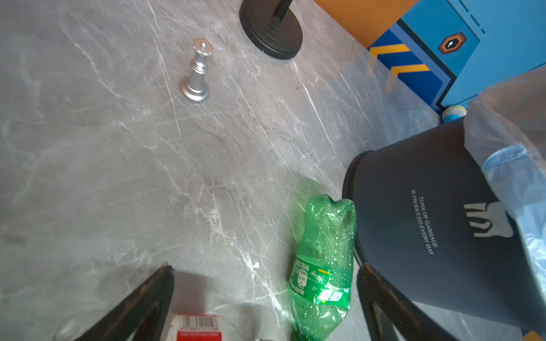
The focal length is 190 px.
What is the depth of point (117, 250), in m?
0.162
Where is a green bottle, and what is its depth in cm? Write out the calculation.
Pixel: (321, 275)
Edges: (292, 266), (353, 271)
Apparent span = √((353 − 292)² + (271 − 266)²) = 61 px
Actual span ≈ 6.1 cm
Distance from the camera = focal length × actual span ÷ apparent span = 190 × 6.1 ÷ 61 = 19.0 cm
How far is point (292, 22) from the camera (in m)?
0.330
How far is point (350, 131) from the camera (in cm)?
35.3
